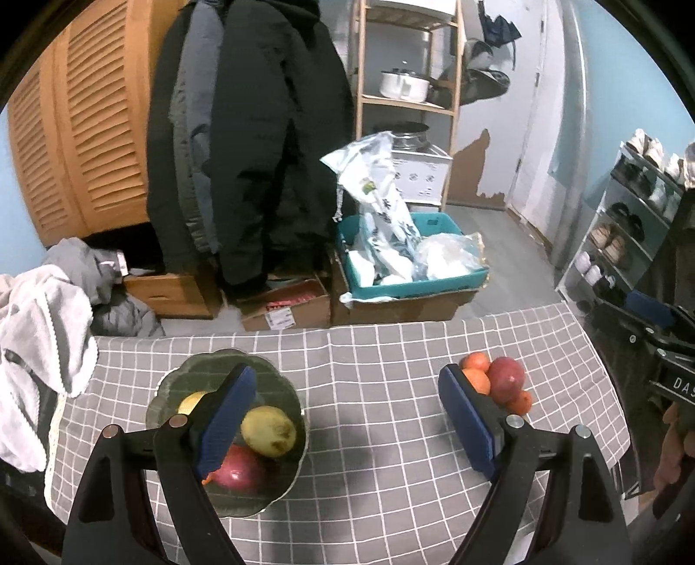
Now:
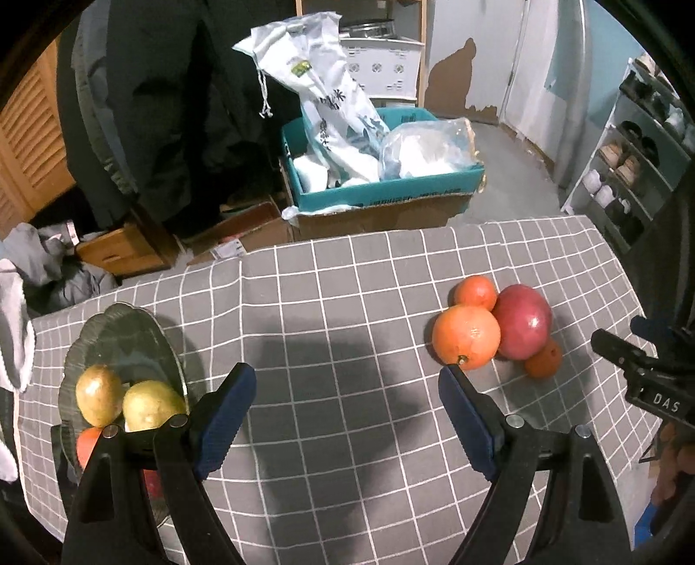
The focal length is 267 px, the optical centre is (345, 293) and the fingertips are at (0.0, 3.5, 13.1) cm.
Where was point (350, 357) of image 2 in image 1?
[399, 399]
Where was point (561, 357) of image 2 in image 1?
[531, 402]
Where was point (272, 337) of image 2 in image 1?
[352, 384]
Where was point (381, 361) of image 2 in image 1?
[418, 402]
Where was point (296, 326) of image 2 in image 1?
[366, 378]
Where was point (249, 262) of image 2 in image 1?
[334, 335]
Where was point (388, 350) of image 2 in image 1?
[422, 396]
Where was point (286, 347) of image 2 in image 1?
[361, 391]
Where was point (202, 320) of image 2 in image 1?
[297, 370]
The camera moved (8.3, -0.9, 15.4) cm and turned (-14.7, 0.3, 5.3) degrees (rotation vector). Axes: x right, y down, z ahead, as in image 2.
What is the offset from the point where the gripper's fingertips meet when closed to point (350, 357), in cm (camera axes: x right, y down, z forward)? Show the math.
Match in image 1: (399, 399)
Lens distortion: too large to triangulate
Estimated depth ≈ 24.2 cm
Right of the camera = (x - centre x) × depth / focal length = (350 - 345) × 24.2 / 267 = 0.5 cm
Down from the camera = (y - centre y) × depth / focal length = (357 - 293) × 24.2 / 267 = 5.8 cm
From the fingertips = (right, down, depth) - fingertips = (0.5, 5.8, 24.2) - (0.0, 3.5, 13.1) = (0.5, 2.3, 11.1) cm
Is that point where the fingertips would close? no
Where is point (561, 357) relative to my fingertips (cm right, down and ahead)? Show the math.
Match in image 1: (531, 402)
Lens distortion: too large to triangulate
Estimated depth ≈ 20.7 cm
Right of the camera ≈ 22.7 cm
Down from the camera ≈ 6.8 cm
From the fingertips = (right, down, depth) - fingertips = (22.7, 6.8, 20.7) - (0.0, 3.5, 13.1) = (22.7, 3.3, 7.6) cm
Is that point where the fingertips would close? no
